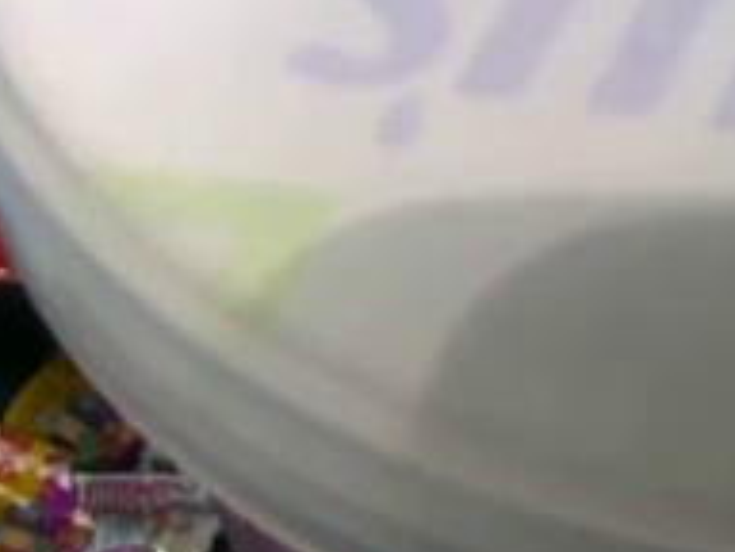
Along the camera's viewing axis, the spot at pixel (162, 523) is 78.2 cm out.
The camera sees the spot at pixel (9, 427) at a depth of 86.5 cm.
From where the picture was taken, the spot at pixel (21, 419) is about 86.7 cm away.
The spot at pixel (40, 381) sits 88.9 cm from the camera.
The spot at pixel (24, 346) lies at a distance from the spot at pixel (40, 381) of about 4.6 cm.
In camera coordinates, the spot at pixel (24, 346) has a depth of 92.5 cm.
